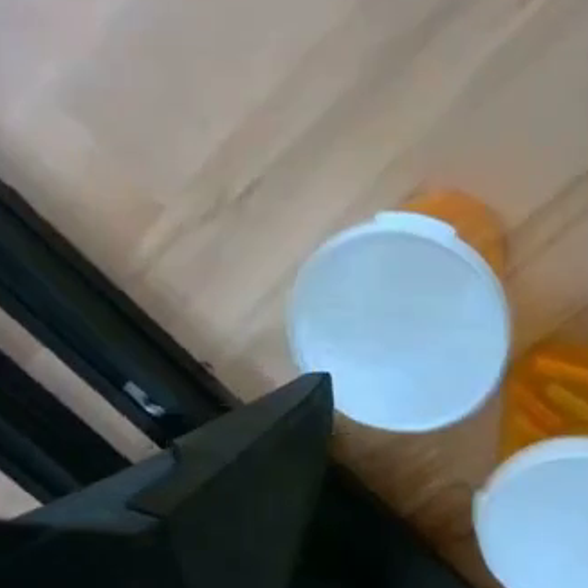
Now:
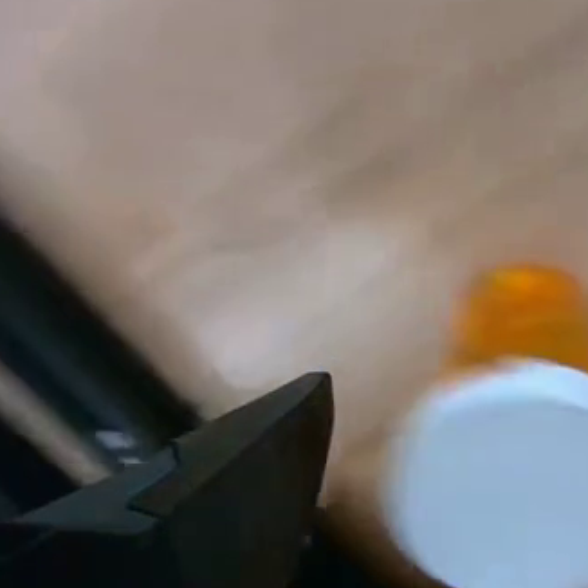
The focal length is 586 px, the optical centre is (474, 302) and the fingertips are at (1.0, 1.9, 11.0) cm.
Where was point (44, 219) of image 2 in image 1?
[67, 212]
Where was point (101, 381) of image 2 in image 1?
[123, 344]
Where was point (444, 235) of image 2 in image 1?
[383, 179]
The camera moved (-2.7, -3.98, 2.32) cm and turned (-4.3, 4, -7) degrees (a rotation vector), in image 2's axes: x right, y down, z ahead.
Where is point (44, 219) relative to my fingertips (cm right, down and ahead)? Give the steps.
Match in image 1: (67, 212)
Lens distortion: small
Without the rotation = (67, 212) rotated by (4.3, -4, 7) degrees = (13, 105)
Parallax in y = 105 - 219 = -114 px
Pixels from centre = 105 - 302 = -197 px
Depth = (focal length · move down - pixels from centre · move ahead) / parallax = (586 · (-3.98) - (-197) · 2.32) / (-114) = (-2332.28 - (-457.04)) / (-114) = -1875.24 / (-114) = 16.4 cm
Right of the camera ≈ -12.2 cm
Down from the camera ≈ -2.4 cm
From the fingertips = (right, down, depth) - fingertips = (-12.2, -2.4, 16.4) - (1.0, 1.9, 11.0) = (-13.2, -4.3, 5.4) cm
Between the fingers? no
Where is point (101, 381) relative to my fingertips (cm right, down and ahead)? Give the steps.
Match in image 1: (123, 344)
Lens distortion: small
Without the rotation = (123, 344) rotated by (4.3, -4, 7) degrees = (65, 253)
Parallax in y = 253 - 381 = -128 px
Pixels from centre = 253 - 302 = -49 px
Depth = (focal length · move down - pixels from centre · move ahead) / parallax = (586 · (-3.98) - (-49) · 2.32) / (-128) = (-2332.28 - (-113.68)) / (-128) = -2218.6 / (-128) = 17.3 cm
Right of the camera = (x - centre x) · depth / focal length = (101 - 474) · 17.3 / 586 = -11.0 cm
Down from the camera = (y - centre y) · depth / focal length = (381 - 302) · 17.3 / 586 = 2.3 cm
From the fingertips = (right, down, depth) - fingertips = (-11.0, 2.3, 17.3) - (1.0, 1.9, 11.0) = (-12.0, 0.4, 6.3) cm
Between the fingers? no
